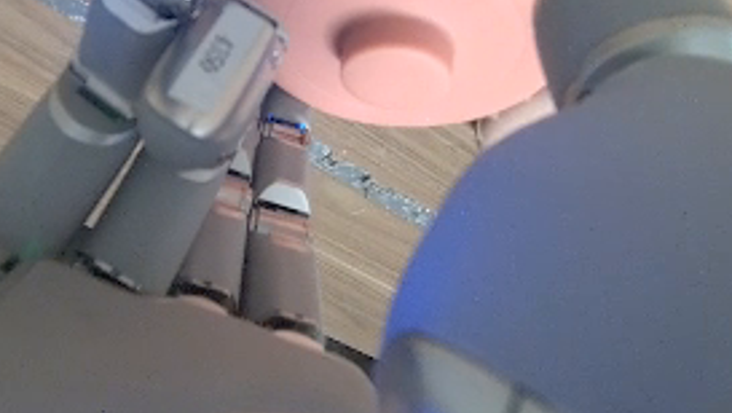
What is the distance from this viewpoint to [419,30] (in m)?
0.129

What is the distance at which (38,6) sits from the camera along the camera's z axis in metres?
0.210

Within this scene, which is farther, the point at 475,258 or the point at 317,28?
the point at 317,28

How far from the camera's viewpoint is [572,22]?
0.285ft

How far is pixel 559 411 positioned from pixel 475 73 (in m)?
0.105

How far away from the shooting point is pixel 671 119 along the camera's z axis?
0.186 ft

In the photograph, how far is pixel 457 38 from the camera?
0.132 metres

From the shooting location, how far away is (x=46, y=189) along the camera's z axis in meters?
0.084

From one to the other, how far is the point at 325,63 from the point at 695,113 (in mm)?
95

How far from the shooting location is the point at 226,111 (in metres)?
0.089

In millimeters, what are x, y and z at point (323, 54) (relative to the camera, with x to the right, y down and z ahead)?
(-11, -33, 139)

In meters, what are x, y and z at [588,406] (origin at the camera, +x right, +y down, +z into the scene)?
(0.015, 0.013, 0.046)

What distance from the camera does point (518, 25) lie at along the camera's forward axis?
129 millimetres

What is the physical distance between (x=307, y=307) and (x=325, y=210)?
0.210 m

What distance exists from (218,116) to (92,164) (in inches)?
0.90

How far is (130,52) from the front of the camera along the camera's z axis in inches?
3.56

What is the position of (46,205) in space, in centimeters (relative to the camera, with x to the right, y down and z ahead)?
(-4.8, 0.0, 8.3)

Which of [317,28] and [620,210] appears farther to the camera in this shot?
[317,28]

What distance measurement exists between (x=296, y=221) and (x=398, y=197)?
165mm
